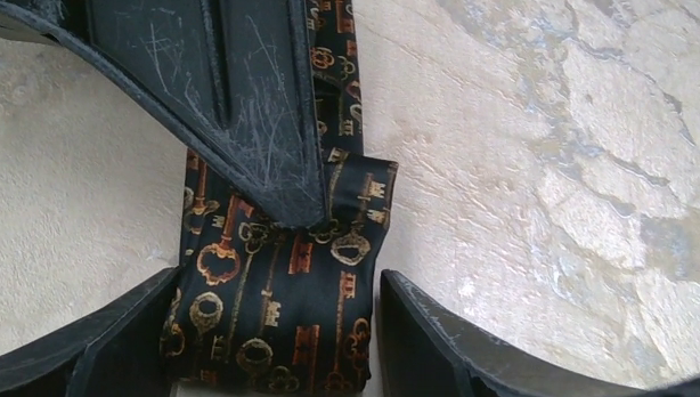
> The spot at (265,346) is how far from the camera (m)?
About 0.122 m
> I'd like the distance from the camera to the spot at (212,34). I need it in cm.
About 11.4 cm
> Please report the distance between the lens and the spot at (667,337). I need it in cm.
About 16.8 cm
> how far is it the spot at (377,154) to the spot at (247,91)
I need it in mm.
About 76 mm
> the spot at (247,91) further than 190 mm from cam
No
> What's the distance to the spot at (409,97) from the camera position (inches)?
About 7.9 in
